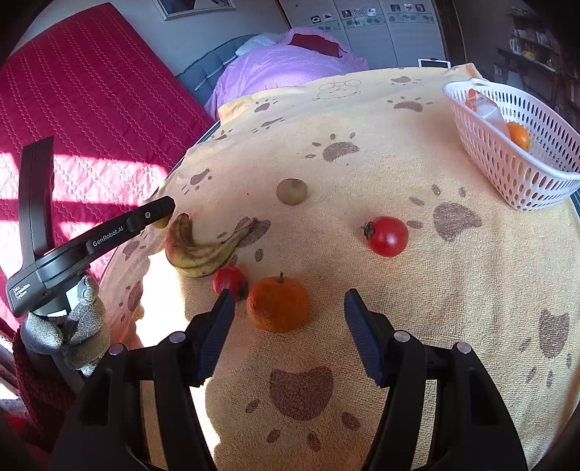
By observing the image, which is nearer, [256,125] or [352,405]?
[352,405]

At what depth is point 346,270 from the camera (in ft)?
0.516

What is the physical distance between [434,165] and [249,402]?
0.260 m

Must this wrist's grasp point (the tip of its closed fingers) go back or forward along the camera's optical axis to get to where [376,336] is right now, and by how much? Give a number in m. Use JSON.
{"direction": "back", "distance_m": 0.055}

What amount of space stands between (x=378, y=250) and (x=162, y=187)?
422 mm

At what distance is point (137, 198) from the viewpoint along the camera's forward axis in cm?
79.2

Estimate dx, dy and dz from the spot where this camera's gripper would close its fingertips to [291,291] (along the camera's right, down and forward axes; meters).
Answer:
(0.002, -0.004, 0.005)

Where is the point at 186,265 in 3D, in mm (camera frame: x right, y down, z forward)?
(-95, 26, 195)

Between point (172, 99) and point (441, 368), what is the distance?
131.6 centimetres

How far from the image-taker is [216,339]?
0.281 feet

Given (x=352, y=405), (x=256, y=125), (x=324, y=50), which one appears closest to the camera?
(x=352, y=405)

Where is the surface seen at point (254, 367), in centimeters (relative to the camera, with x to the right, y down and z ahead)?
(-2.2, 8.9, 13.2)

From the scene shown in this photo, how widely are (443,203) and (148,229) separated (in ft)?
1.315

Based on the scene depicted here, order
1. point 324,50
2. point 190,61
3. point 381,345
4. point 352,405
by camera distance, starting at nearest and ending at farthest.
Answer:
point 381,345, point 352,405, point 190,61, point 324,50

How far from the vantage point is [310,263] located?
173mm

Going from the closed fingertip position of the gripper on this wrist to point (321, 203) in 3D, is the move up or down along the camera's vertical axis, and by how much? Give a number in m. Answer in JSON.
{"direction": "up", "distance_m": 0.069}

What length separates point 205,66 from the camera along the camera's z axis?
1197mm

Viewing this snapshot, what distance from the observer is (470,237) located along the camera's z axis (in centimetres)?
12.8

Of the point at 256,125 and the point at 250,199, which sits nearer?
the point at 250,199

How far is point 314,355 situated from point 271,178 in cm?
20.3

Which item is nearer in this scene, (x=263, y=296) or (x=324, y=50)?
(x=263, y=296)

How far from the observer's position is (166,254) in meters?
0.216

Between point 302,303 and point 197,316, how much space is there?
0.066 meters

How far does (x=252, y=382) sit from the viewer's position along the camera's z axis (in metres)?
0.126

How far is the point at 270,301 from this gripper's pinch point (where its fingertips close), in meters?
0.011

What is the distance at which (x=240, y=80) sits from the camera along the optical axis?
3.718 feet

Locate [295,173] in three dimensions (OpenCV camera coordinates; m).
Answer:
(0.009, -0.075, 0.252)
